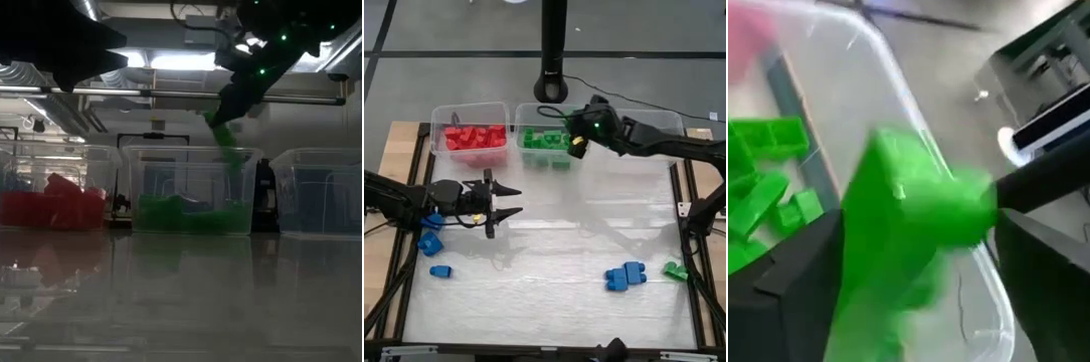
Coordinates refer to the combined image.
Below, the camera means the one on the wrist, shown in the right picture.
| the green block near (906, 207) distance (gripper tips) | 1.8 cm |
